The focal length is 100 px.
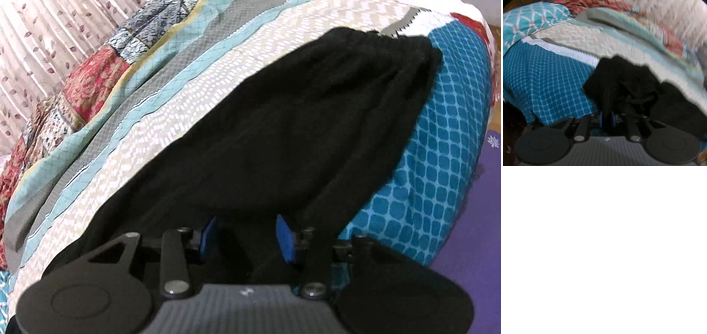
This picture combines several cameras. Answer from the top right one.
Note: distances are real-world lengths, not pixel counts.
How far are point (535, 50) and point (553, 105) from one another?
0.638 feet

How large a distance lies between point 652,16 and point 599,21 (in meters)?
0.901

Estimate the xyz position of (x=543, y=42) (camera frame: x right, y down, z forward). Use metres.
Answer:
(-0.224, -0.160, 0.249)

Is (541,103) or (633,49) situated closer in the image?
(541,103)

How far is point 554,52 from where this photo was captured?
0.237m

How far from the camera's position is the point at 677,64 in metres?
0.592

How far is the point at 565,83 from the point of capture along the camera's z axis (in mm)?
180

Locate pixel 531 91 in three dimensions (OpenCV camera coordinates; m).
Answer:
(-0.149, 0.007, 0.143)

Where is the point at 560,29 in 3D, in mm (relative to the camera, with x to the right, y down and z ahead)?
(-221, -271, 344)

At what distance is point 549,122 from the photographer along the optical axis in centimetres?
13.3

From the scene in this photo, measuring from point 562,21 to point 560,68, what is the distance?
1.427 feet

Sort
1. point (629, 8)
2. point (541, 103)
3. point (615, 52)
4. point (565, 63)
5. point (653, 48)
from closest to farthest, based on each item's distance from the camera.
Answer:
point (541, 103) < point (565, 63) < point (615, 52) < point (653, 48) < point (629, 8)

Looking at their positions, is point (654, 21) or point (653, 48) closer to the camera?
point (653, 48)

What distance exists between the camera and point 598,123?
94 mm

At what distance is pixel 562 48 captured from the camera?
259 mm

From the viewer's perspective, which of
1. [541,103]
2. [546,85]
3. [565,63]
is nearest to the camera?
[541,103]

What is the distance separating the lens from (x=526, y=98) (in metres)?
0.131

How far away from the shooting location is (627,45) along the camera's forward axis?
437 mm

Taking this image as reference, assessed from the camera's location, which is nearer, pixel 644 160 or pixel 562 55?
pixel 644 160

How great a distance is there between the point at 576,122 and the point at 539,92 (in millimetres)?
127

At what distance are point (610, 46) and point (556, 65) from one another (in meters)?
0.227

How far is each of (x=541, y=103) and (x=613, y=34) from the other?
0.486 meters

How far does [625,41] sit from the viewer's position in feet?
1.510
